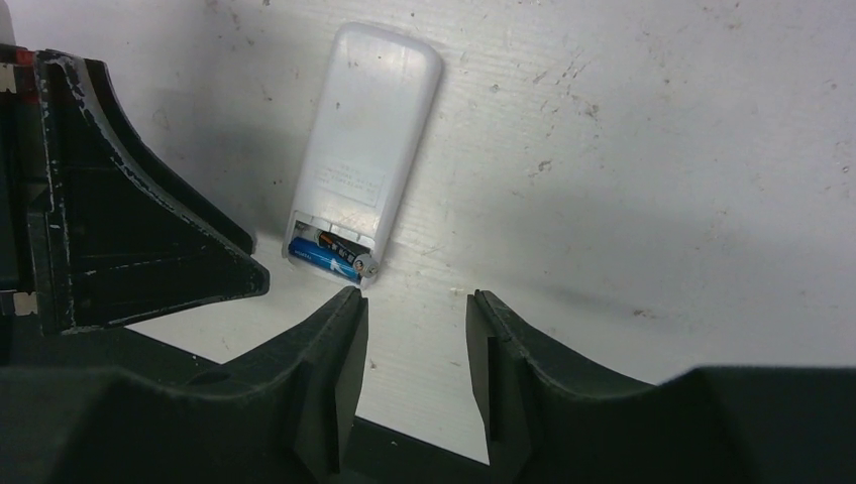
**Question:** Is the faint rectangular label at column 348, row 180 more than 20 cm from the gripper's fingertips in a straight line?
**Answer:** no

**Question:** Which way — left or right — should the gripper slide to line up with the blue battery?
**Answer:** left

